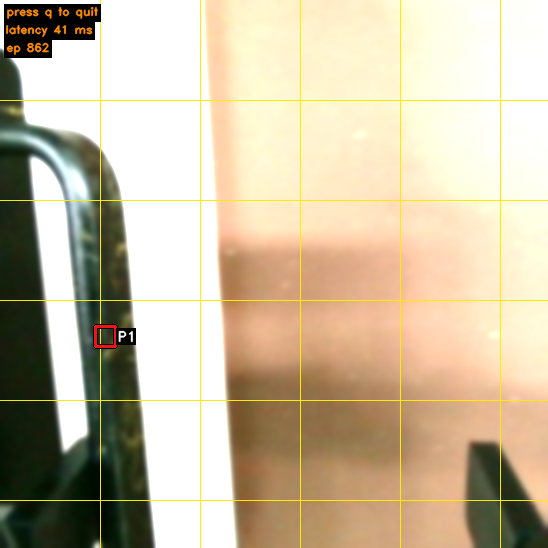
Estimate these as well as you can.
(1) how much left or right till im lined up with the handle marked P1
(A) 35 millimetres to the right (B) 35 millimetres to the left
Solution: B
